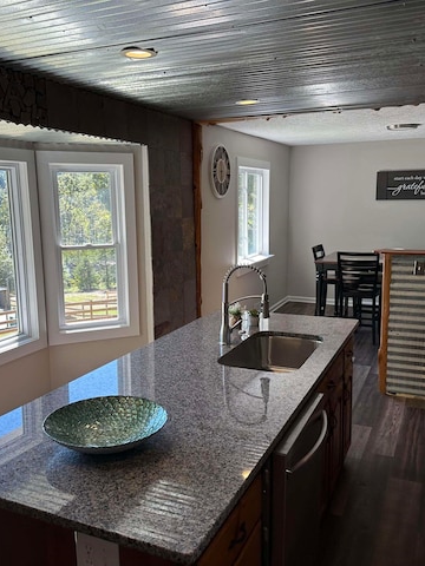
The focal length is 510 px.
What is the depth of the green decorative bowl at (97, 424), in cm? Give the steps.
Edge pixels: (43, 432), (168, 418)
Real span ~ 39.8 cm
Span in pixels = sqrt((168 - 43)**2 + (432 - 418)**2) = 126 px
Depth = focal length * real span / span in pixels = 510 * 39.8 / 126 = 161.1 cm
